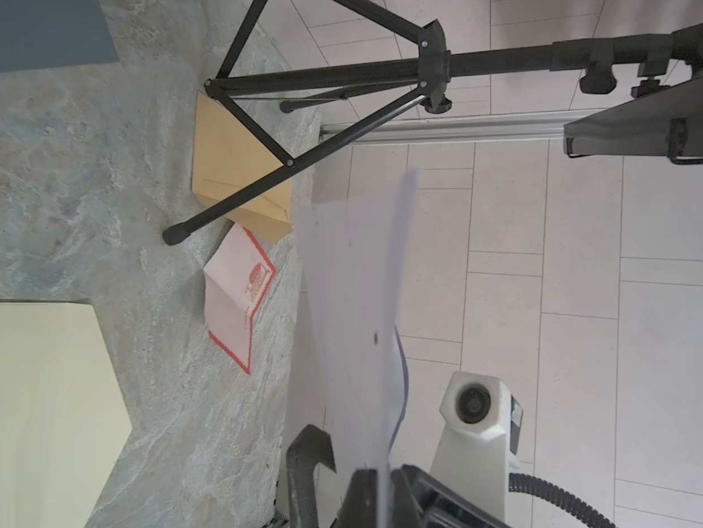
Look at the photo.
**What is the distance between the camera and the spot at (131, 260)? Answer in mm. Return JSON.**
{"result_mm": 388}

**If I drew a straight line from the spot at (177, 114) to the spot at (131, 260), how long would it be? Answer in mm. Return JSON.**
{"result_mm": 157}

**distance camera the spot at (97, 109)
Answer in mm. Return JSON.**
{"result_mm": 352}

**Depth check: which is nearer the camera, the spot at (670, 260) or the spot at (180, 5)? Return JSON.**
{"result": "spot at (180, 5)"}

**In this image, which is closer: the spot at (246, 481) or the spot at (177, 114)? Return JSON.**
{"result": "spot at (177, 114)"}

